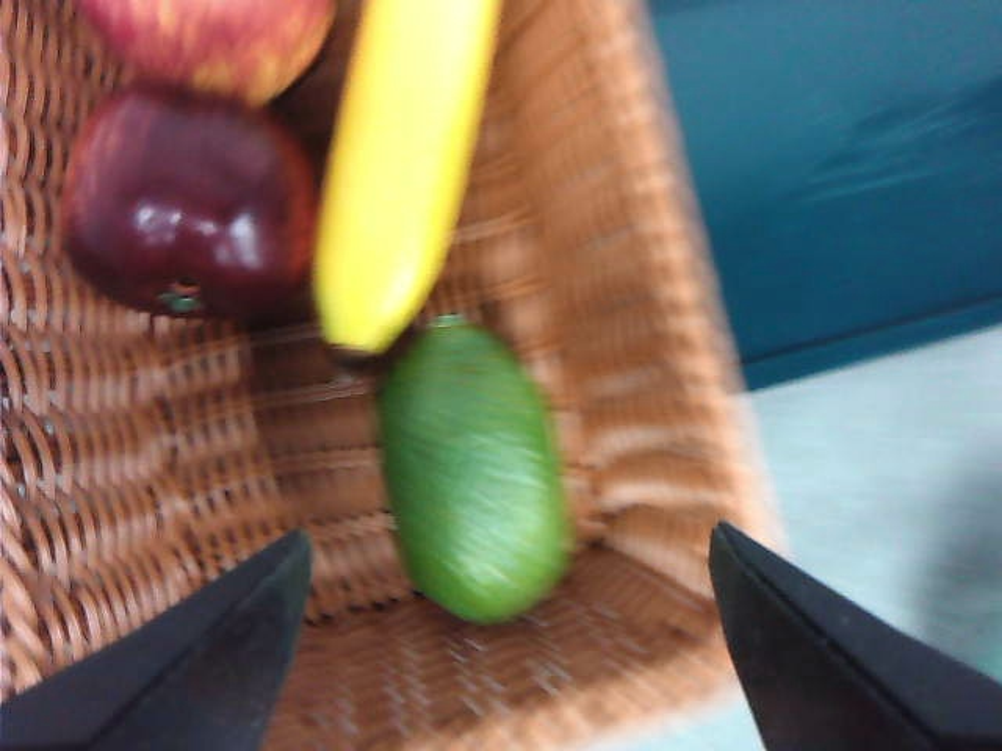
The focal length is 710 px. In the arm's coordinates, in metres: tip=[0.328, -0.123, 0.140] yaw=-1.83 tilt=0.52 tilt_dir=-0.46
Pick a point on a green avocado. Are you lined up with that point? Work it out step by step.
Green avocado: at (472, 460)
Going straight down, the gripper lands at: (492, 527)
Offset right in the picture ≈ -0.004 m
Offset up in the picture ≈ 0.016 m
Picture right, in the arm's axes = (cos(yaw), sin(yaw)) = (cos(-1.83), sin(-1.83)) = (-0.256, -0.967)
Picture up, in the arm's axes = (-sin(yaw), cos(yaw)) = (0.967, -0.256)
Move = offset right × picture right + offset up × picture up = -0.004 × (-0.256, -0.967) + 0.016 × (0.967, -0.256) = (0.016, 0.000) m
Target = tip + move = (0.328, -0.123) + (0.016, 0.000) = (0.344, -0.123) m
Distance to move = √(0.016² + 0.000²) = 0.016 m
Lined up (within 0.02 m)? 0.016 < 0.02, so yes
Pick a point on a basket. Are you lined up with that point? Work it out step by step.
Basket: at (168, 445)
Going straight down, the gripper lands at: (492, 527)
Offset right in the picture ≈ -0.094 m
Offset up in the picture ≈ 0.024 m
Picture right, in the arm's axes = (cos(yaw), sin(yaw)) = (cos(-1.83), sin(-1.83)) = (-0.256, -0.967)
Picture up, in the arm's axes = (-sin(yaw), cos(yaw)) = (0.967, -0.256)
Move = offset right × picture right + offset up × picture up = -0.094 × (-0.256, -0.967) + 0.024 × (0.967, -0.256) = (0.047, 0.085) m
Target = tip + move = (0.328, -0.123) + (0.047, 0.085) = (0.375, -0.038) m
Distance to move = √(0.047² + 0.085²) = 0.097 m
Lined up (within 0.02 m)? 0.097 ≥ 0.02, so no
